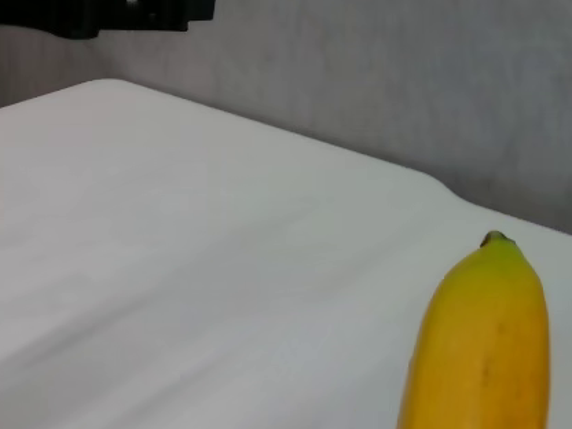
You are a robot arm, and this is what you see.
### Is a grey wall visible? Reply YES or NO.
YES

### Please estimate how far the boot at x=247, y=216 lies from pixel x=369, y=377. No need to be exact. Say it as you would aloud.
Not found

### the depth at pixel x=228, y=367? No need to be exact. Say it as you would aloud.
Forty-five centimetres

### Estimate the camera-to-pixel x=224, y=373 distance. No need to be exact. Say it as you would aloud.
Forty-four centimetres

